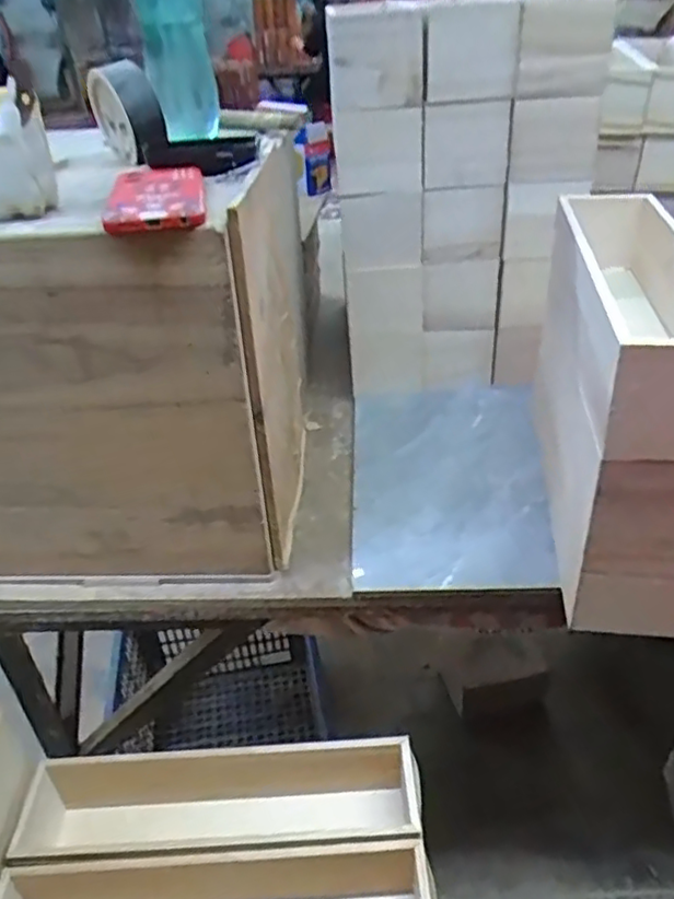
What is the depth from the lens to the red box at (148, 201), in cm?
58.4
